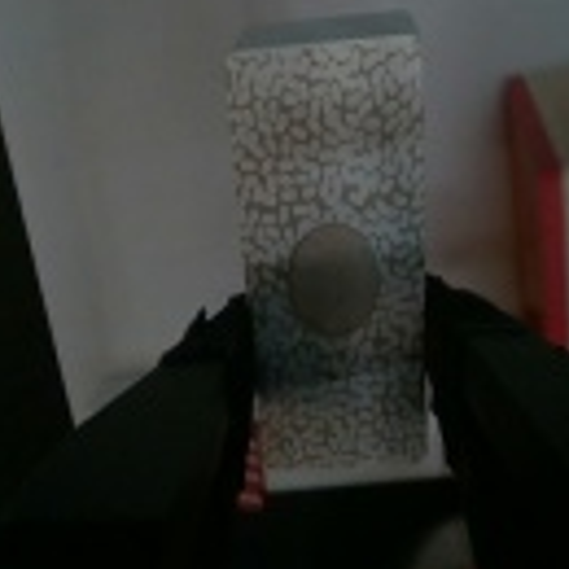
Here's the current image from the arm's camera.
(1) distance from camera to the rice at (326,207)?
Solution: Approximately 126 millimeters
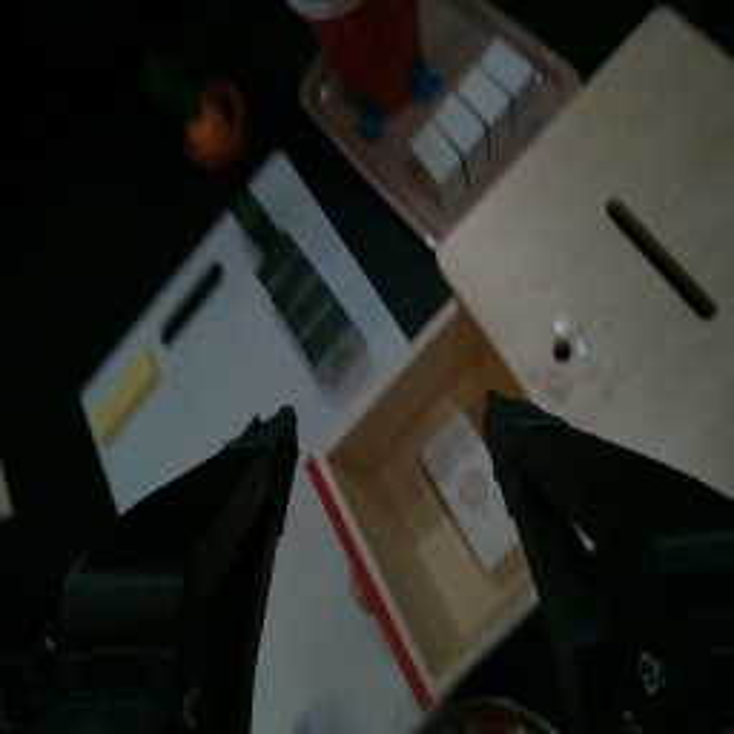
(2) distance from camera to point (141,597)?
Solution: Approximately 70 millimeters
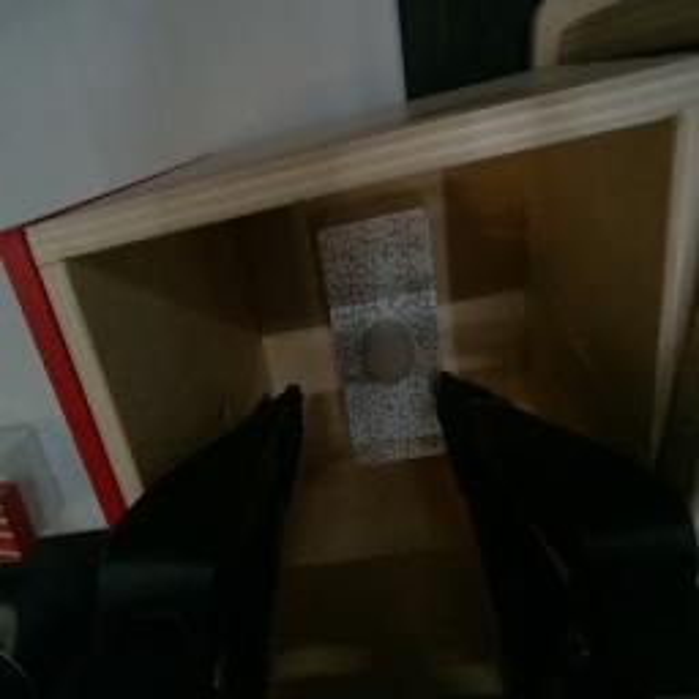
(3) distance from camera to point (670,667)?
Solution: Approximately 63 millimeters
